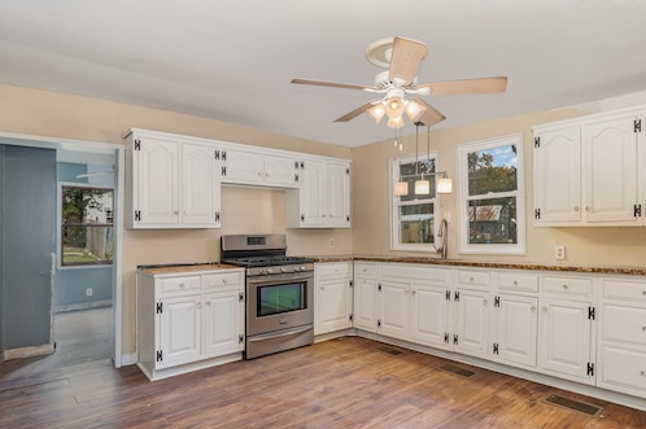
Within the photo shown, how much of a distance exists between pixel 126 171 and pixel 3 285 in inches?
73.2

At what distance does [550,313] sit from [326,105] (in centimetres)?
276

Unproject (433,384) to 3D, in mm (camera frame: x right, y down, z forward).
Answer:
(975, 1492, 3289)

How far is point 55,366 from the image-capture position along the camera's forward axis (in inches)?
157

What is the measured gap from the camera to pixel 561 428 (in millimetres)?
2459

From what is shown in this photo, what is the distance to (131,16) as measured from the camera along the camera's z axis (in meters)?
2.37

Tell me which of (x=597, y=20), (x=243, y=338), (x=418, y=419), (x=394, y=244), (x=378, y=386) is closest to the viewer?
(x=597, y=20)

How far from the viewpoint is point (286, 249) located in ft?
16.5

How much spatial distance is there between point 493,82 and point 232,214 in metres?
3.33

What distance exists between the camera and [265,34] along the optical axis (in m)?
2.51

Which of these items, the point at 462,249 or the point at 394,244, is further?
the point at 394,244

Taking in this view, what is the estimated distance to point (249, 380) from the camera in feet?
11.4

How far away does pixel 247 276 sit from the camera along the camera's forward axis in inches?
161

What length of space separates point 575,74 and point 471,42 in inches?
41.9

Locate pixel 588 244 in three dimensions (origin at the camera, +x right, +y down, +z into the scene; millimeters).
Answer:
(2432, 275, 3399)

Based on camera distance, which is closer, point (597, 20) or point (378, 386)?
point (597, 20)

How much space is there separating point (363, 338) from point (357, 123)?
8.60 ft

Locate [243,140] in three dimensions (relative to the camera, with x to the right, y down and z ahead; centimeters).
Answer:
(-93, -87, 478)

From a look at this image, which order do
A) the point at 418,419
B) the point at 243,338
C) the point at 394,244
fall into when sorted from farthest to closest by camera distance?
the point at 394,244
the point at 243,338
the point at 418,419

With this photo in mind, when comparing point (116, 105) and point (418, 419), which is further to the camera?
point (116, 105)

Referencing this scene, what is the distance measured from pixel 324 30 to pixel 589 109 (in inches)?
105

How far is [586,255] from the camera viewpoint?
340cm

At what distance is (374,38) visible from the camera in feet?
8.21
